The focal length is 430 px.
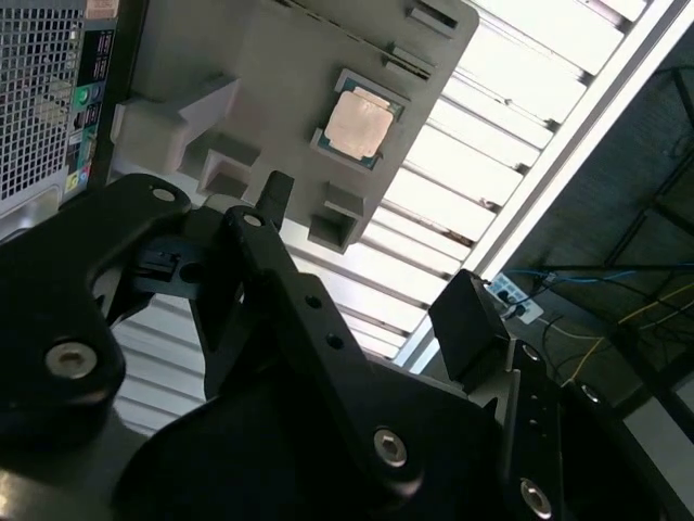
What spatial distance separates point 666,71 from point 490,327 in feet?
4.273

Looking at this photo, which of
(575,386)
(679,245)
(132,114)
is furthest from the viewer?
(679,245)

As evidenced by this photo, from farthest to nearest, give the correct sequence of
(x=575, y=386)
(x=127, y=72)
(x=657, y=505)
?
(x=127, y=72) > (x=575, y=386) > (x=657, y=505)

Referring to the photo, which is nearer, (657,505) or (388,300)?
(657,505)

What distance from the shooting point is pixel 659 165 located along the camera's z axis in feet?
3.879

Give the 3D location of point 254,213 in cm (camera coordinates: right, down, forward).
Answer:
(-2.4, -1.2, 11.2)

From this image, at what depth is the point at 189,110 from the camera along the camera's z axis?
0.772 feet

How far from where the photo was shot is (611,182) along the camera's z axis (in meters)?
1.206

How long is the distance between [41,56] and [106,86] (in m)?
0.082

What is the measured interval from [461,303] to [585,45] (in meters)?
0.280

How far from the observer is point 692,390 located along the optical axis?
1.134 m

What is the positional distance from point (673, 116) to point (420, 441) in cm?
141.4

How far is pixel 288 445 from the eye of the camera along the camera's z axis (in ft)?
0.215

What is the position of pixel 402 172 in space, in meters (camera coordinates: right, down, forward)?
(0.049, -0.073, 0.363)

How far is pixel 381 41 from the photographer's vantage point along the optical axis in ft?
1.011

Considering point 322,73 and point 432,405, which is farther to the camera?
point 322,73

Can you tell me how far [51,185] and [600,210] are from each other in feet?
4.418

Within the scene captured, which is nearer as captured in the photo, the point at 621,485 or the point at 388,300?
the point at 621,485

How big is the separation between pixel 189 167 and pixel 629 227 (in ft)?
4.379

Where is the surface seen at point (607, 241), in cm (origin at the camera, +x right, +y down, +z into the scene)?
(79.9, -5.1, 129.5)

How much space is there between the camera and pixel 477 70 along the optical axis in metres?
0.323

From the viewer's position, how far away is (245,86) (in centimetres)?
32.6

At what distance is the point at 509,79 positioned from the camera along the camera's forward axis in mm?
326
